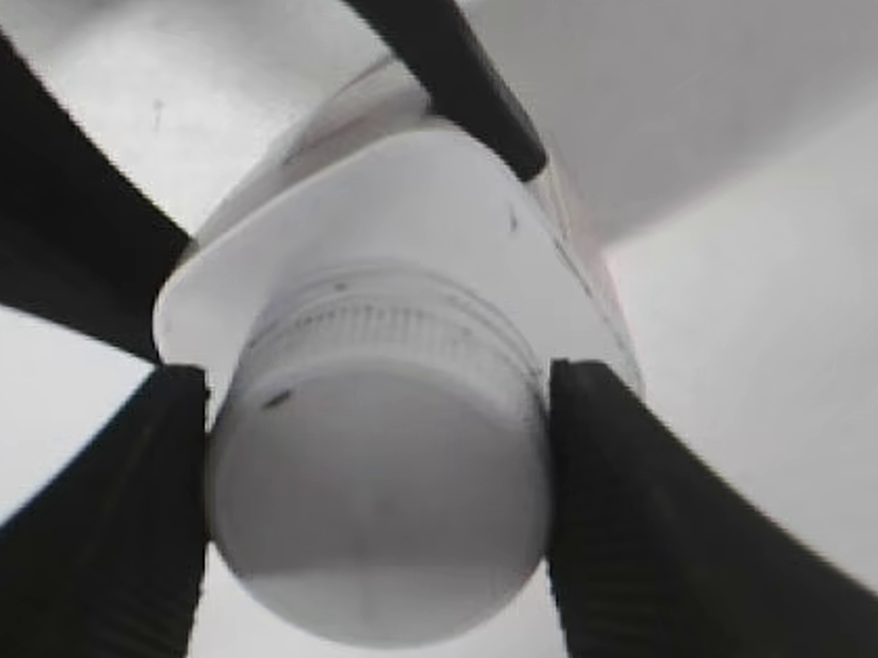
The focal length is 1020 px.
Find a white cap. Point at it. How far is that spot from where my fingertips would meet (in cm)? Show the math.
Where the fingertips would meet: at (381, 442), depth ≈ 12.1 cm
White cap: at (379, 464), depth ≈ 11.0 cm
Ahead = object depth − fingertip depth = 11.0 − 12.1 = -1.1 cm
Right of the fingertips ≈ 0.0 cm
Down from the fingertips ≈ 0.0 cm
Total distance = √(ahead² + right² + down²) = √((-1.1)² + 0.0² + 0.0²) = 1.1 cm
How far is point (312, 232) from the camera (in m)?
0.14
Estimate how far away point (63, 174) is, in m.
0.16
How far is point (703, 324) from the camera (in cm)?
23.3
